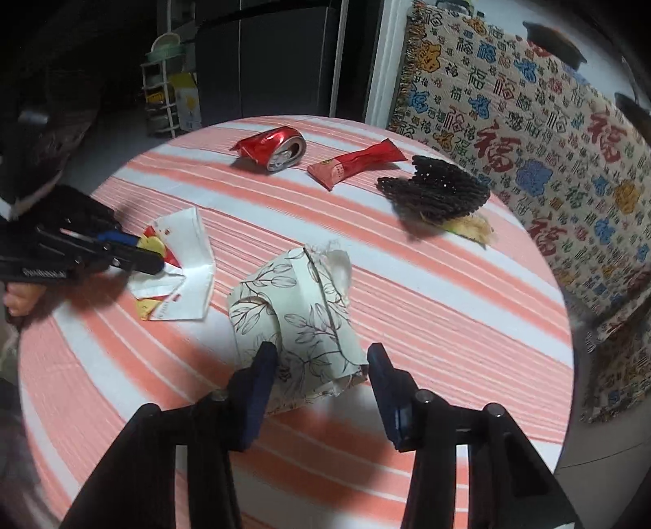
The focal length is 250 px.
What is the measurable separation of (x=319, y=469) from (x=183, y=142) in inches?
18.25

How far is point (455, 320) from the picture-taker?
0.181 meters

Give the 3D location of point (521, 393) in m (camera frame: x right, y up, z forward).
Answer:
(0.169, -0.096, 0.144)

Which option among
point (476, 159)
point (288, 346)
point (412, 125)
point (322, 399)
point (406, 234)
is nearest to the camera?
point (288, 346)

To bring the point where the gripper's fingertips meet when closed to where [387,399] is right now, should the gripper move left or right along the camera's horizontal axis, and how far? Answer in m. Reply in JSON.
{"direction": "right", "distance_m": 0.023}

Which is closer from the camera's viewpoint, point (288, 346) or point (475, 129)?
point (288, 346)

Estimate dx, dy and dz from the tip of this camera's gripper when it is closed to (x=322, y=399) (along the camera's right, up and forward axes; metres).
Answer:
(0.000, -0.037, 0.012)

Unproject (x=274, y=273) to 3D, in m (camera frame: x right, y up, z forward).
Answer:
(-0.026, 0.003, 0.136)

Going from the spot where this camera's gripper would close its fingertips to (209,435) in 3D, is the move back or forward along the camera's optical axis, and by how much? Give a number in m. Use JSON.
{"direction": "back", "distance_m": 0.073}

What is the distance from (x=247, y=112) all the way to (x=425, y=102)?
0.735 meters

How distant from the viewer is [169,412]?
68mm

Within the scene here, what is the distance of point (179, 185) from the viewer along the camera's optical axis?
25.2 centimetres

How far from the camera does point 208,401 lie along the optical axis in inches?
2.78

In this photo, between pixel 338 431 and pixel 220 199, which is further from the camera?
pixel 220 199

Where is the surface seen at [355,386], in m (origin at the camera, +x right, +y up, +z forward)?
(0.022, -0.068, 0.147)

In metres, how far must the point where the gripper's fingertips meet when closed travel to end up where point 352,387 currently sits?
0.040

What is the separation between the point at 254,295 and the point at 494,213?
0.334 meters

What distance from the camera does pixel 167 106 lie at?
1256 millimetres

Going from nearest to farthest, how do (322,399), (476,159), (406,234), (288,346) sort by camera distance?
1. (288,346)
2. (322,399)
3. (406,234)
4. (476,159)

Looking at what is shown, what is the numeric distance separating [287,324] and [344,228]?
0.134 m

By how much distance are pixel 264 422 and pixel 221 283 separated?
107mm

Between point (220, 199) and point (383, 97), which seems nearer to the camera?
point (220, 199)

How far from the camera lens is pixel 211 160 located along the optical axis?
288 millimetres

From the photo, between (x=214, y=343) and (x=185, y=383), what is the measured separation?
3.5cm

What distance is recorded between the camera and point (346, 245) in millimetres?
215

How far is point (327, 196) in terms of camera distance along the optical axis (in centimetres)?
25.3

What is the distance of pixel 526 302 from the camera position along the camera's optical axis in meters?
0.198
